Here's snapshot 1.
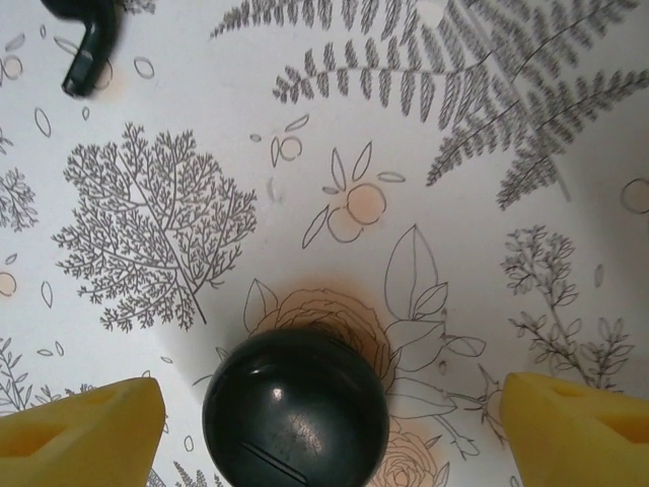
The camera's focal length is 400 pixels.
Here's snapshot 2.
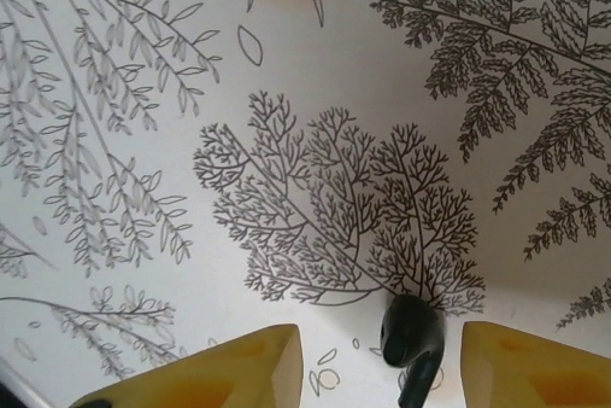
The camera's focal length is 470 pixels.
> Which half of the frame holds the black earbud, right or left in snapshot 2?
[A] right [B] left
A
